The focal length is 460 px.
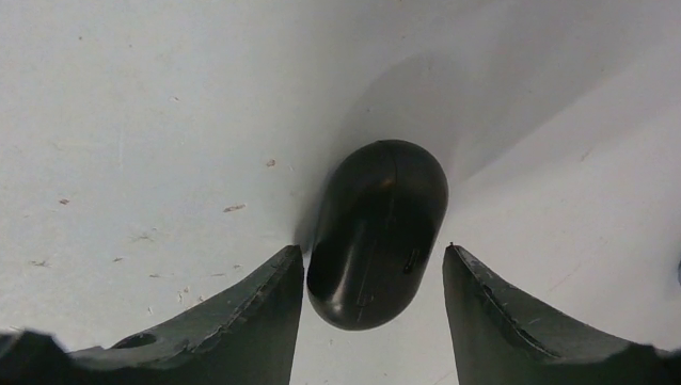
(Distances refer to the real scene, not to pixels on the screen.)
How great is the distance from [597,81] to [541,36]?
36 mm

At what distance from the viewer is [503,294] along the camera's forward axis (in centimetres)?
9.7

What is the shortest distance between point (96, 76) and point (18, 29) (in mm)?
16

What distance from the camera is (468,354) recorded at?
0.350ft

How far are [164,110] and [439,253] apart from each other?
0.11 metres

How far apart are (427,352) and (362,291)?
0.294 ft

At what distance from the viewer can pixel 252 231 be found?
14.3 centimetres

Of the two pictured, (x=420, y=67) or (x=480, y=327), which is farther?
(x=420, y=67)

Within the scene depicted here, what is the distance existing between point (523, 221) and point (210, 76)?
0.14 meters

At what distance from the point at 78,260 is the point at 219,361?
0.08 meters

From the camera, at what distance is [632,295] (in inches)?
10.27

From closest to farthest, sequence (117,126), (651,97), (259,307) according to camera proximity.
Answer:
(259,307), (117,126), (651,97)

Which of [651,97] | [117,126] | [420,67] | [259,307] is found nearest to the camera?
[259,307]

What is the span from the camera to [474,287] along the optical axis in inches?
4.03

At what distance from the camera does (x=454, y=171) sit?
0.16 m

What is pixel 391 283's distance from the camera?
0.468ft

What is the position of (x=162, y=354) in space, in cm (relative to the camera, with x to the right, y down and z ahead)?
(-2.4, 2.2, 6.4)

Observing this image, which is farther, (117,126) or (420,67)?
(420,67)

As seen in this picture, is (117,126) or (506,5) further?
(506,5)

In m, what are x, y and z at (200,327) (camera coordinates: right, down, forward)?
(-0.024, 0.024, 0.082)

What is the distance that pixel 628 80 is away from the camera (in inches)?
6.69

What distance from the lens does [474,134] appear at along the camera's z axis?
15.6 cm

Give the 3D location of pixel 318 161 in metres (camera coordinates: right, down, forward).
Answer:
(-0.006, -0.009, 0.139)
